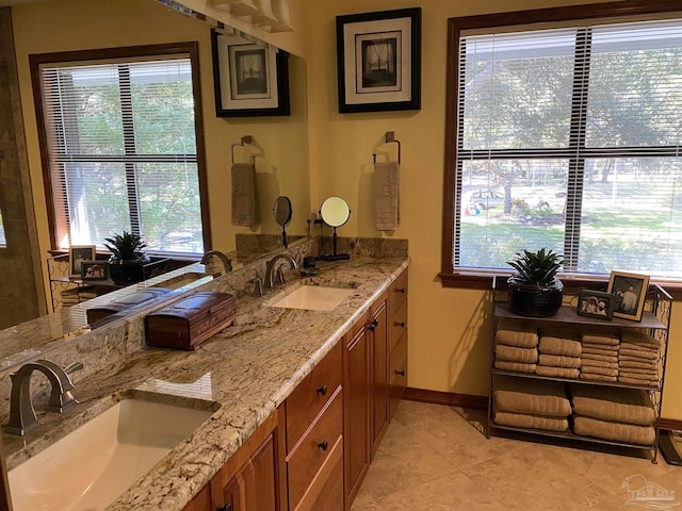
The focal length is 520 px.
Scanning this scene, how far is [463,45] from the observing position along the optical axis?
9.56ft

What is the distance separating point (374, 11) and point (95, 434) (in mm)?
2637

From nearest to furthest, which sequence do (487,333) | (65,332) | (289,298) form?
(65,332) → (289,298) → (487,333)

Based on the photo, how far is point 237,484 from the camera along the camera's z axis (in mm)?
1206

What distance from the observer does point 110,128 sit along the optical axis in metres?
1.57

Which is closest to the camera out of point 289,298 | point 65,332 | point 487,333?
point 65,332

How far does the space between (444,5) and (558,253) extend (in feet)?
5.02

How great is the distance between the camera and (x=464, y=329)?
3.17 m

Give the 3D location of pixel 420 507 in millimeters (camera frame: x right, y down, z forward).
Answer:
(361, 1147, 2355)

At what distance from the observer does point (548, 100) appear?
2.83m

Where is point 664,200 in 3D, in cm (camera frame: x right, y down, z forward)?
(171, -29, 274)

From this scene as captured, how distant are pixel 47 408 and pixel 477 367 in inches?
98.4

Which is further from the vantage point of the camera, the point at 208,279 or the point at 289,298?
the point at 289,298

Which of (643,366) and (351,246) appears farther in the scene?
(351,246)

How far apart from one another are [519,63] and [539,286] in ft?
4.04

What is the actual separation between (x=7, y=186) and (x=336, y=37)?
227cm

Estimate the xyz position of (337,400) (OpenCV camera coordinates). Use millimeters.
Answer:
(-14, 546, 1942)

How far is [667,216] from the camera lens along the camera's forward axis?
2750mm

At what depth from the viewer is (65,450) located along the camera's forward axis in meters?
1.19

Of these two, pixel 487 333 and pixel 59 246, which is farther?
pixel 487 333

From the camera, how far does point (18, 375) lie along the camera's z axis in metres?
1.17

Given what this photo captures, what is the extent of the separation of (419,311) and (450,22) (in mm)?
1686

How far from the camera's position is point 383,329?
257 cm
